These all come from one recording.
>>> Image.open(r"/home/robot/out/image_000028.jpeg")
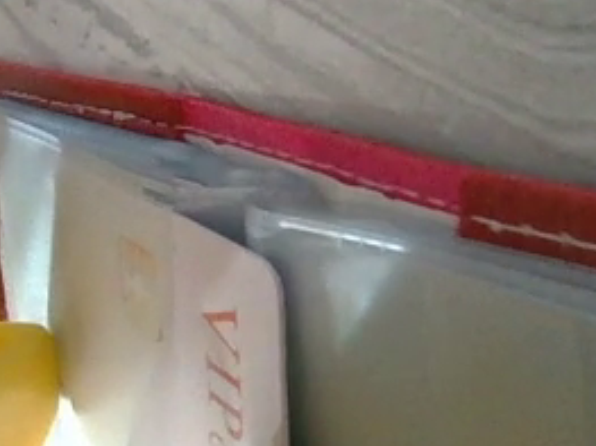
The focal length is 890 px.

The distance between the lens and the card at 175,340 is 101 mm.
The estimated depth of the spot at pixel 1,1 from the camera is 130 mm.
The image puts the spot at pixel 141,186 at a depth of 100 mm.
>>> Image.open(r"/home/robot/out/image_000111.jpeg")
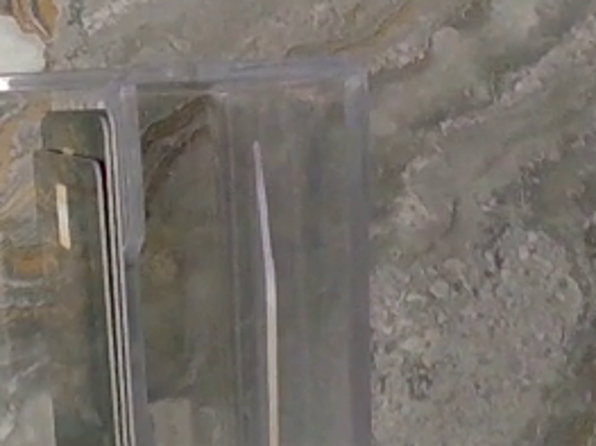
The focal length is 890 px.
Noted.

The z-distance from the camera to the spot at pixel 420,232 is 185 mm.
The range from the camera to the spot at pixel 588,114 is 184 mm.
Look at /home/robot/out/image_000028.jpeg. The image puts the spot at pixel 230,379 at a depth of 93 mm.
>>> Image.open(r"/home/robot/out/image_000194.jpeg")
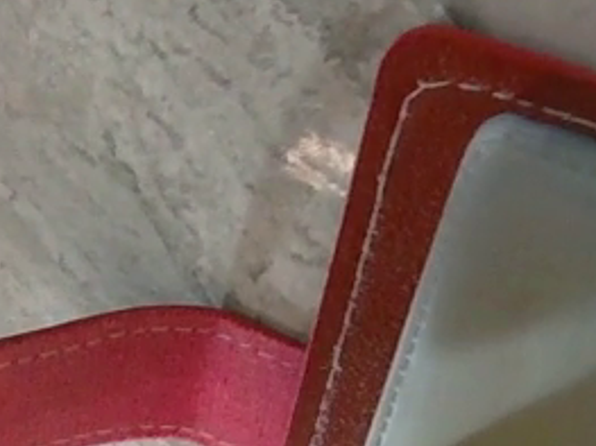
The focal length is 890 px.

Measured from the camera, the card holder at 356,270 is 90 mm away.
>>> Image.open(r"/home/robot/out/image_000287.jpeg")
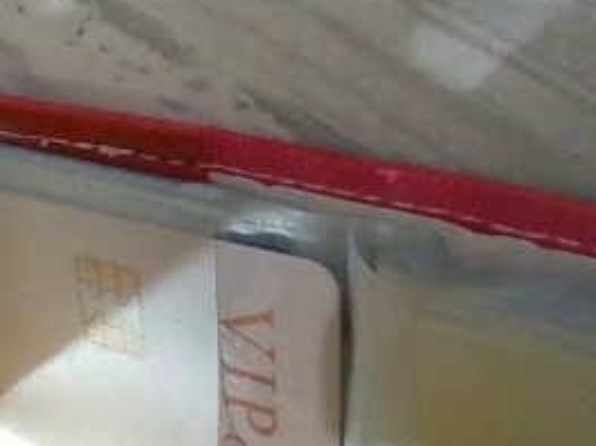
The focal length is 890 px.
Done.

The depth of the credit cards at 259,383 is 92 mm.
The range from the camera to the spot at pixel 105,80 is 94 mm.
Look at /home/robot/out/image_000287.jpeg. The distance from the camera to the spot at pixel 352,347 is 86 mm.
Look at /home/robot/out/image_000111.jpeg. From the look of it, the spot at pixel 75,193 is 179 mm from the camera.
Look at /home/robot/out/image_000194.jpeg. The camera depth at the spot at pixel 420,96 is 80 mm.
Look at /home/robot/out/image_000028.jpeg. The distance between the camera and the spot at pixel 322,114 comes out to 88 mm.
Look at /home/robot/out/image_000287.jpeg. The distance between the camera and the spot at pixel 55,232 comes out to 98 mm.
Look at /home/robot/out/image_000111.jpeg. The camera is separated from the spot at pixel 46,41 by 175 mm.
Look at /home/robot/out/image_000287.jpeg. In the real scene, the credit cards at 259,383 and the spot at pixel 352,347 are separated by 12 mm, point to point.
